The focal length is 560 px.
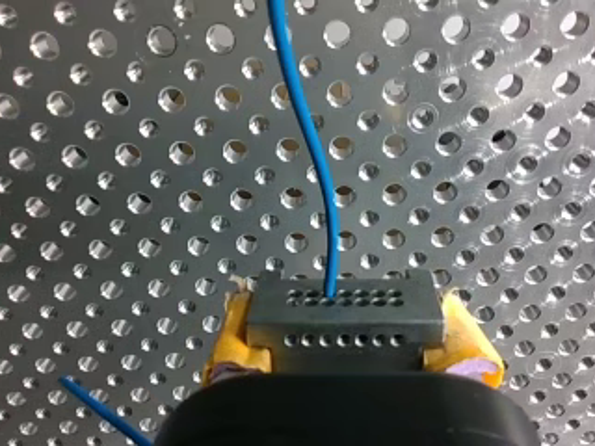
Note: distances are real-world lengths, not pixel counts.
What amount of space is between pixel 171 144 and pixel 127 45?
36mm

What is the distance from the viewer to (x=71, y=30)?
0.647 feet

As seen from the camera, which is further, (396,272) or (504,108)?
(396,272)

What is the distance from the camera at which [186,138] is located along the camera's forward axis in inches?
8.35

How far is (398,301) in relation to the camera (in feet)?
0.402

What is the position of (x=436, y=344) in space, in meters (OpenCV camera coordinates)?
(0.029, 0.026, 0.116)

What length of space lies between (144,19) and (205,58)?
2.3 centimetres

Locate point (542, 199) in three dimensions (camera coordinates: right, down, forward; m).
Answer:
(0.097, -0.009, 0.216)

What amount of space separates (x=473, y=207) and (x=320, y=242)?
0.063m

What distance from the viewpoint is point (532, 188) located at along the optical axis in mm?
214

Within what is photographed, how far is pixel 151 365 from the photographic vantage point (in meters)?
0.264

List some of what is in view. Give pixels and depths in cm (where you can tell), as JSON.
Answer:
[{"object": "perforated table", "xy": [590, 140], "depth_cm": 20.4}, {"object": "blue cable", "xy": [320, 168]}, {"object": "connector", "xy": [344, 311], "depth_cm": 12.0}]

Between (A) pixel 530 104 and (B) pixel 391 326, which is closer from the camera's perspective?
(B) pixel 391 326

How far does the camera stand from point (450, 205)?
0.219 m

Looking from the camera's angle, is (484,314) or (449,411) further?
(484,314)

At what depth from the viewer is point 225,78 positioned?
201mm

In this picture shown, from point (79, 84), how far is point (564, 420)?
0.265m

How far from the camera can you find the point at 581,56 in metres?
0.191
